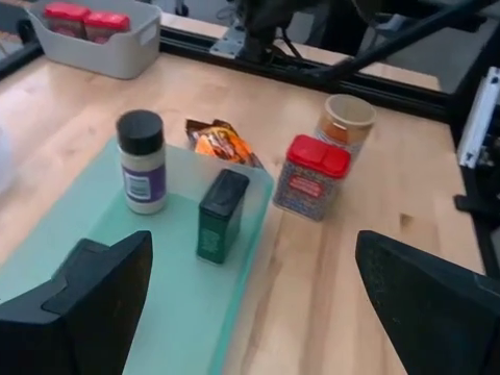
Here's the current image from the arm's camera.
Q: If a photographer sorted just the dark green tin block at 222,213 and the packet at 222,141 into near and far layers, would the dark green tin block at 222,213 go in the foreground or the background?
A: the foreground
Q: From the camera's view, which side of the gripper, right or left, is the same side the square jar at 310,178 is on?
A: right
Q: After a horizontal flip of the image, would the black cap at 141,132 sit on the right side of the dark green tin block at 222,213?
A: yes
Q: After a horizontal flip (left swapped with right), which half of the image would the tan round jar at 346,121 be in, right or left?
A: left
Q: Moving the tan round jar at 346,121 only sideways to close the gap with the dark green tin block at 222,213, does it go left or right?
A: left
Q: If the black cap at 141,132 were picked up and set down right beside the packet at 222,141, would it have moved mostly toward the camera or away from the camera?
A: away from the camera
